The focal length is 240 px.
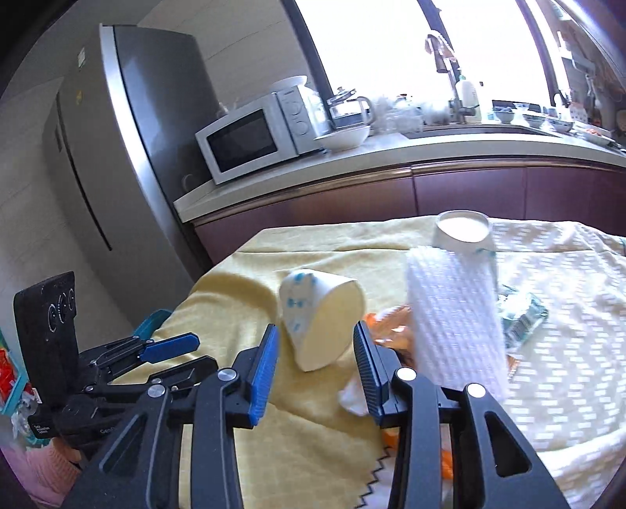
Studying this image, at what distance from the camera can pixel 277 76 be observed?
852mm

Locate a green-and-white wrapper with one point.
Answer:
(524, 317)

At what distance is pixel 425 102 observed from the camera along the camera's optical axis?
75.0 cm

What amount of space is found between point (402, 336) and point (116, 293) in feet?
5.12

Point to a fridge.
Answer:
(117, 157)

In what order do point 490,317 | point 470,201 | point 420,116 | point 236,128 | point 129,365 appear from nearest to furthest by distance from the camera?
point 490,317 < point 129,365 < point 470,201 < point 236,128 < point 420,116

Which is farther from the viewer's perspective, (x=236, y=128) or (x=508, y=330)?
(x=236, y=128)

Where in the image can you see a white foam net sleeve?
(454, 313)

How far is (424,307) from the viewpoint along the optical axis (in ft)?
0.46

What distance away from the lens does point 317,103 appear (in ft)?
2.50

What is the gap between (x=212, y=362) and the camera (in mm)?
157

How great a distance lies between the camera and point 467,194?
0.50 meters

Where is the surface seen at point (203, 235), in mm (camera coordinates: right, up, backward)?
(-397, 130, -785)

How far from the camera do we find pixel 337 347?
194 mm

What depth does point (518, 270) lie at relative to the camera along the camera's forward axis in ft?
0.65

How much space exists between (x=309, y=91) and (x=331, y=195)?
1.517 feet

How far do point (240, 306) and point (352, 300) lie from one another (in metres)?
0.18

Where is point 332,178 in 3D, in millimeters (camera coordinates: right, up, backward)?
(45, 237, -579)

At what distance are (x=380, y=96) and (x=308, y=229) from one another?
2.748ft

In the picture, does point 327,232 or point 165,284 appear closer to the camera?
point 327,232
